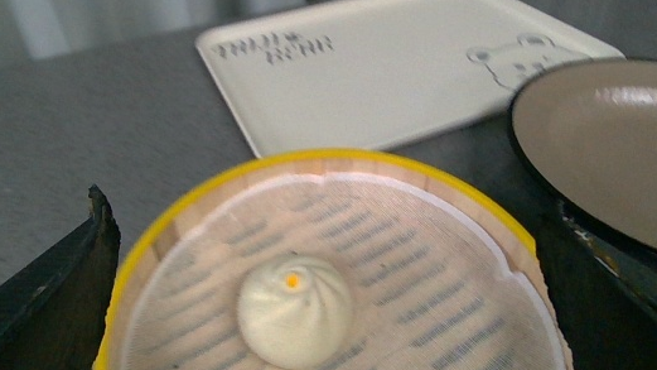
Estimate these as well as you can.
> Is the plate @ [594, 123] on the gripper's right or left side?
My answer: right.
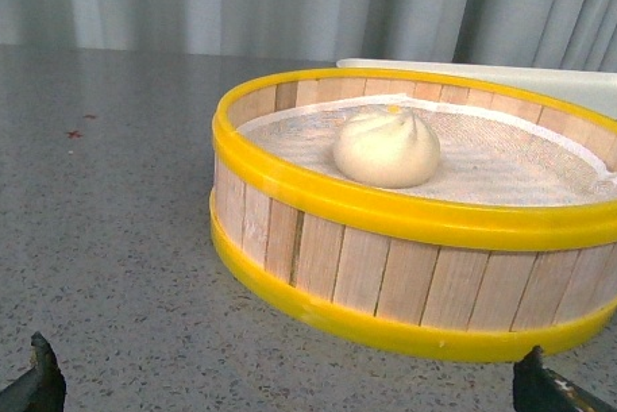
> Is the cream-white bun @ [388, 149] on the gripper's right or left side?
My answer: right.
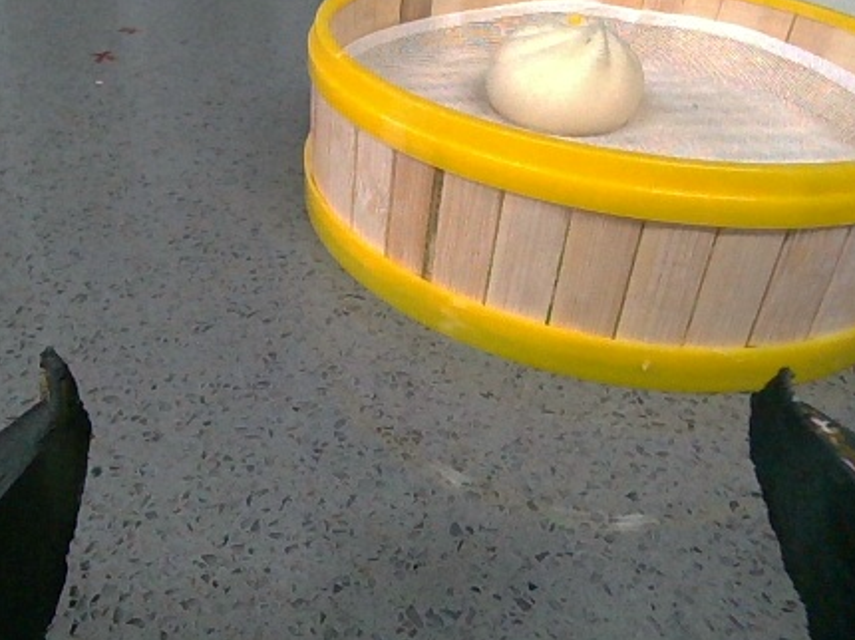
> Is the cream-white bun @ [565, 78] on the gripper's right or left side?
My answer: right.
